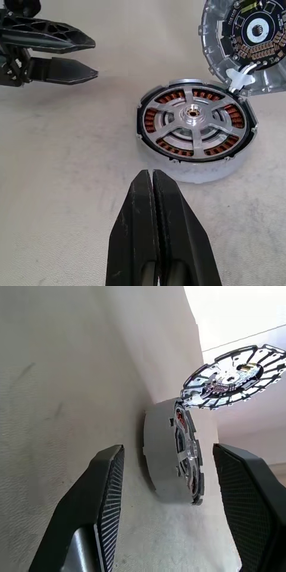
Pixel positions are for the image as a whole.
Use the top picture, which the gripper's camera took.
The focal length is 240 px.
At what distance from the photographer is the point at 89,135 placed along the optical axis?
0.21m

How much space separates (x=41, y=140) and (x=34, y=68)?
0.07 metres

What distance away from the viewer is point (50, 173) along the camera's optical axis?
7.52 inches

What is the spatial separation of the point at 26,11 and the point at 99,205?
0.675ft

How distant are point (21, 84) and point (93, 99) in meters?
0.07

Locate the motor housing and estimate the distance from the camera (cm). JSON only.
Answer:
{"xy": [200, 170], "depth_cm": 16.2}

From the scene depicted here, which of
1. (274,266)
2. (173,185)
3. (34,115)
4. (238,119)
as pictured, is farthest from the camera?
(34,115)

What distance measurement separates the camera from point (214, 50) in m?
0.20

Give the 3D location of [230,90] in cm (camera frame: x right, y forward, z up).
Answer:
(7.2, 20.0, 4.4)

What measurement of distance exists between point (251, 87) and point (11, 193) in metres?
0.21

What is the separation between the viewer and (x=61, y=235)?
6.24 inches

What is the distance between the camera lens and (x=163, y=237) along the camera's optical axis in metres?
0.07

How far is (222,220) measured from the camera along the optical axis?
16.1 centimetres

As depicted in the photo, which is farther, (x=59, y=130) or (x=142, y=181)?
(x=59, y=130)

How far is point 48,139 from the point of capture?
215 mm

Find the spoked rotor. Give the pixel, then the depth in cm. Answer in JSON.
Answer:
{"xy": [192, 113], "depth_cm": 19.1}

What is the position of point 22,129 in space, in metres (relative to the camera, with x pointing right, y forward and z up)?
(-0.120, 0.225, 0.014)

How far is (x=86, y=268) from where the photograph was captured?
145 millimetres

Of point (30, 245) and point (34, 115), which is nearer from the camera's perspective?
point (30, 245)
